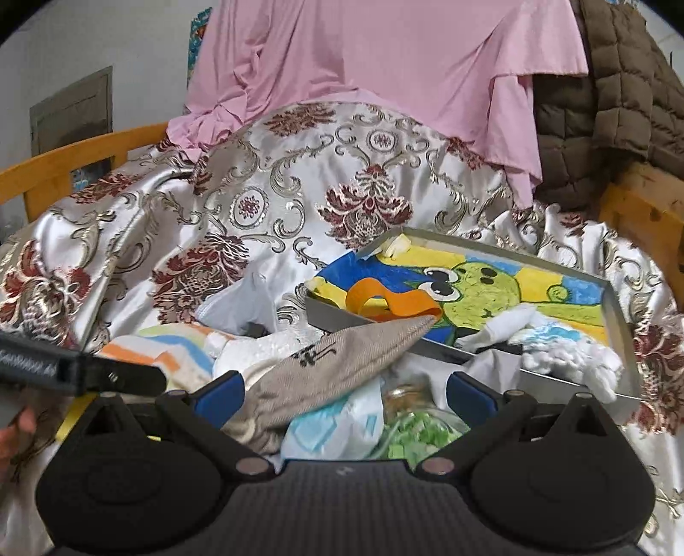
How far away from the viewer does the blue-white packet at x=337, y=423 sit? 14.6 cm
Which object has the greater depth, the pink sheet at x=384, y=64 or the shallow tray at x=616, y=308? the pink sheet
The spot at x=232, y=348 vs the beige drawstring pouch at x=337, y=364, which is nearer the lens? the beige drawstring pouch at x=337, y=364
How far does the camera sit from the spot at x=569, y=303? 34.5 cm
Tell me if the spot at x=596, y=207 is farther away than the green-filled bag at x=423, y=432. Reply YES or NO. YES
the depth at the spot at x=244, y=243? 42.9 cm
